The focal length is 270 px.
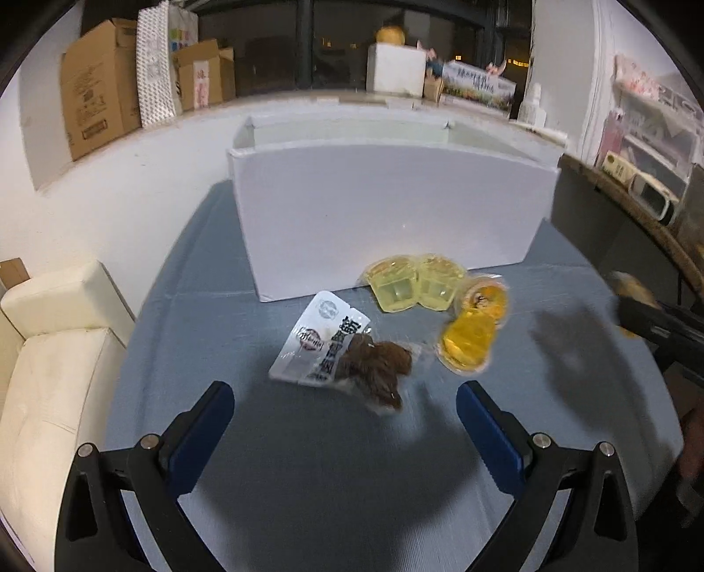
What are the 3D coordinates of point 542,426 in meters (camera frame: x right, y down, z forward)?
(0.138, 0.086, 0.139)

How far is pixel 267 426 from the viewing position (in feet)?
0.469

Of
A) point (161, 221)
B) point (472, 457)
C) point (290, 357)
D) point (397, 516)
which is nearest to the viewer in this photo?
point (397, 516)

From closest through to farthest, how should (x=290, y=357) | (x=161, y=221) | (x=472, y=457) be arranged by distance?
(x=472, y=457) → (x=290, y=357) → (x=161, y=221)

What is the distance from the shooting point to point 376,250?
199 mm

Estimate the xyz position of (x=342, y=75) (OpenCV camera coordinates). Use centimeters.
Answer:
(-1.8, -83.6, 72.1)

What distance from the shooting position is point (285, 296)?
0.686 feet

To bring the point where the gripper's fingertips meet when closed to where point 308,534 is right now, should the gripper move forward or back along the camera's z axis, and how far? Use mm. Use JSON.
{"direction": "back", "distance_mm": 30}

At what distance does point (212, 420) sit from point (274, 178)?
0.127m

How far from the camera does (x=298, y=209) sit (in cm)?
15.9

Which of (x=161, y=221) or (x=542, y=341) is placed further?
(x=161, y=221)

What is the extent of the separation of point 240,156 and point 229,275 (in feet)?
0.424

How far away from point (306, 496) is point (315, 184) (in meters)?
0.176

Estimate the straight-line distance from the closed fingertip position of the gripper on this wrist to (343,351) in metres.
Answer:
0.044

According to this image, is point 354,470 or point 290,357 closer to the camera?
point 354,470

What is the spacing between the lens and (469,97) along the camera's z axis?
609 millimetres

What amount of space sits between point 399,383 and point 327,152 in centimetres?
14.7

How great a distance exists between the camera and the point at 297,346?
177 mm

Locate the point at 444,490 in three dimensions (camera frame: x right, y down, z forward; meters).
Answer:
(0.054, 0.104, 0.118)

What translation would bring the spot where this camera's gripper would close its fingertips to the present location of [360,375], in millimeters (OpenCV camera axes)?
(8, 9, 30)

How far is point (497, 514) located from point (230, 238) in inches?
13.23

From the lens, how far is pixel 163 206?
437mm

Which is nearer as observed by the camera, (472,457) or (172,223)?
(472,457)

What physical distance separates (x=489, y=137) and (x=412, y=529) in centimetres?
39.0

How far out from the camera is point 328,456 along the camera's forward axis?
5.24 inches

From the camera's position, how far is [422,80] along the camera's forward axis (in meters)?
0.614

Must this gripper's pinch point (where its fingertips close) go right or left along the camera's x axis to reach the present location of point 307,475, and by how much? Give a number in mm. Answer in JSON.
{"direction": "left", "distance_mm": 21}
